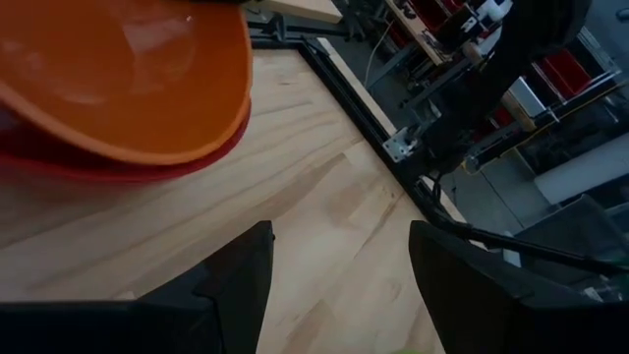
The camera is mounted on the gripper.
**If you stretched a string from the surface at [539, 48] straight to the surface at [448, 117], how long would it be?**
19.8 cm

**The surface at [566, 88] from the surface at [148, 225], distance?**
438.8 cm

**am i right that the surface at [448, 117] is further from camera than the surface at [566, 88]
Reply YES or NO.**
NO

